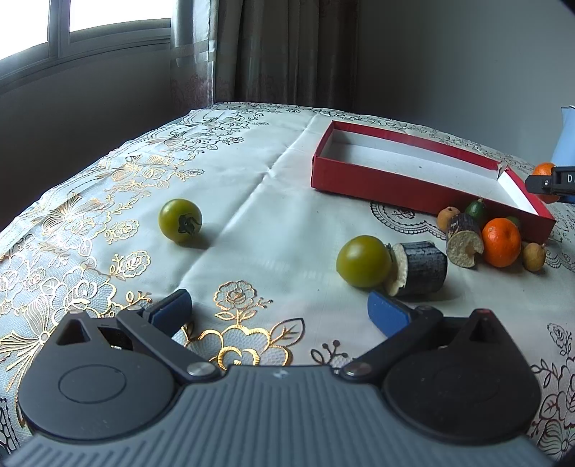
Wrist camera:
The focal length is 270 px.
Query: What's the depth of the floral tablecloth @ [251, 200] in this frame? (Unit: centimeters) Round it. Leave out the unit.
Result: 25
Query: Find the depth of the red box @ [377, 183]. (Unit: centimeters) Round it. Leave out the unit.
Result: 24
Query: how far away is the green tomato @ [363, 261] from the camera in this shot
(Unit: centimeters) Round it. Leave out the unit.
Result: 15
Query: From this vantage point, how far off is the point at [377, 96]? (Unit: centimeters) Round it. Leave out the unit.
Result: 114
Query: Measure how far the green tomato @ [363, 261] and the red box @ [377, 183] are from each other. (Unit: centimeters) Round it. Leave out the unit.
Result: 11
Query: Estimate the distance that separates the point at [377, 96] and the floral tablecloth @ [251, 200]. (Unit: centimeters) Round it. Leave out the unit.
Result: 119
Query: Distance from camera: which is greater, the point at [482, 63] or the point at [353, 334]?
Result: point at [482, 63]
Query: What distance separates the point at [460, 159] from the camera? (Unit: centimeters) Round it. Leave out the unit.
Result: 35
